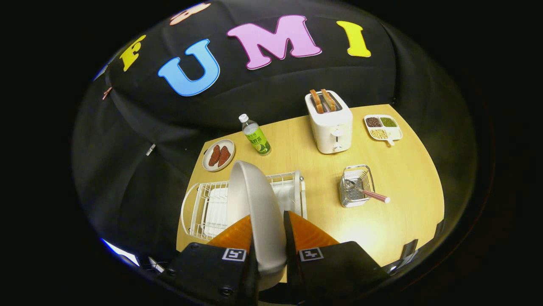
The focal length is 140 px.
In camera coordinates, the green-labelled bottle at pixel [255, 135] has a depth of 474 millimeters.
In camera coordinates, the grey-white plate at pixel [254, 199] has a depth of 104 millimeters.
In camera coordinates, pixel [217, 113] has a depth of 679 millimeters.
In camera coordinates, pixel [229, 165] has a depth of 610 millimeters.
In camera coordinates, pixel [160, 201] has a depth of 620 millimeters.
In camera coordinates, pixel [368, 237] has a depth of 247 millimeters.
